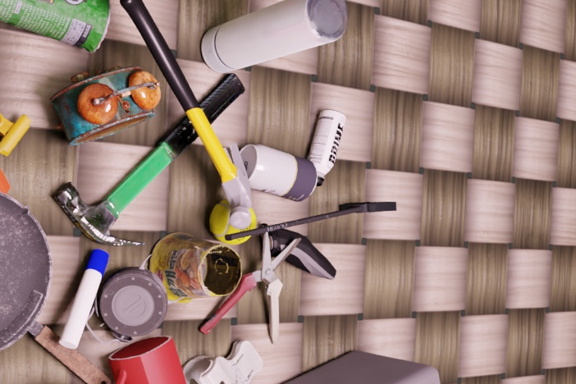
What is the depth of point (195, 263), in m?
0.967
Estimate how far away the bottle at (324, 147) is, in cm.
115.9
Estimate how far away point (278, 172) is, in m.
1.066
